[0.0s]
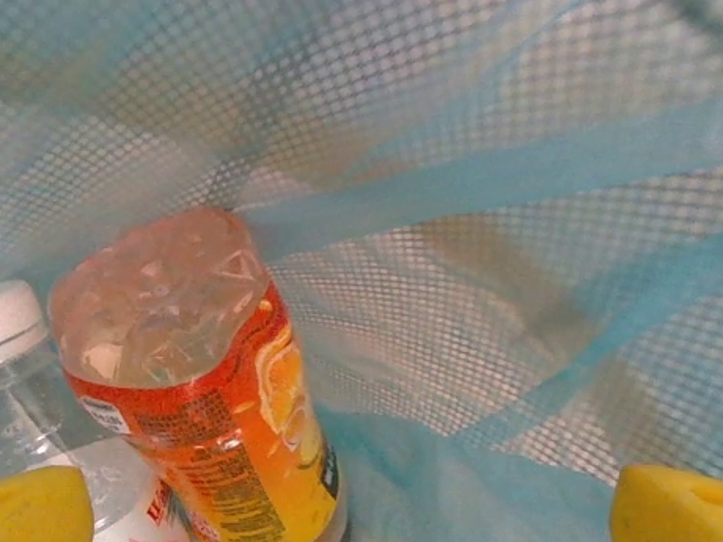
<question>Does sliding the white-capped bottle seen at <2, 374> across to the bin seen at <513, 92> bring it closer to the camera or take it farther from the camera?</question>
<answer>Closer</answer>
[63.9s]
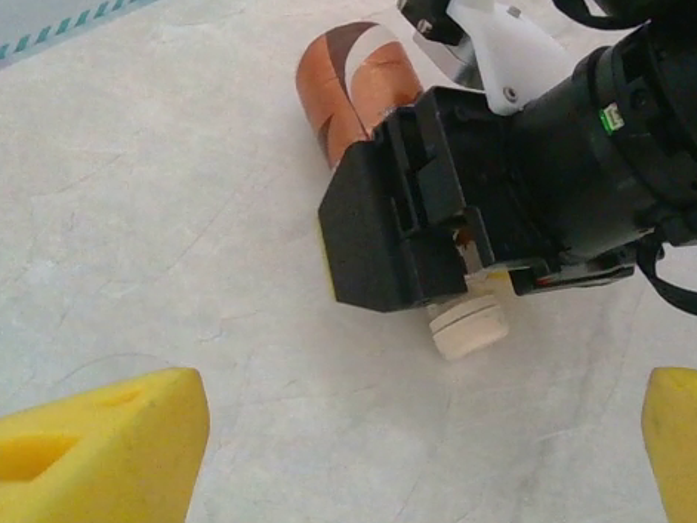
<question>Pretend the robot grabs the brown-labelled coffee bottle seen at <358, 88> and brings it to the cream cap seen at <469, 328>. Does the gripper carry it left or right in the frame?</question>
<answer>Right</answer>
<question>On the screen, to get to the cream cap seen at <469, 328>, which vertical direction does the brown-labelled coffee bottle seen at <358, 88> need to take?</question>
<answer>Down</answer>
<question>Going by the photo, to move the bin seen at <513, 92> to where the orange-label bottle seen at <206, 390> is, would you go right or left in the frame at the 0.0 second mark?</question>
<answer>Left</answer>
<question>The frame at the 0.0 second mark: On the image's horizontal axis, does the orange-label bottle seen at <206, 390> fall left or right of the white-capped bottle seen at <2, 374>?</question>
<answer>Right</answer>
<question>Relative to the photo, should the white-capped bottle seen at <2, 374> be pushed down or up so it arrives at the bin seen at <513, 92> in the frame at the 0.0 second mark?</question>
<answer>Up</answer>
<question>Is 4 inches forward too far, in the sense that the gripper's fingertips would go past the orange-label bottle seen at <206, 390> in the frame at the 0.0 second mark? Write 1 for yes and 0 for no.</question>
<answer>1</answer>
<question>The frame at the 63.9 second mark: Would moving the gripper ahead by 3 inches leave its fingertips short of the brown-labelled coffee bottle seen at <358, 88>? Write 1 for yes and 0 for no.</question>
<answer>1</answer>
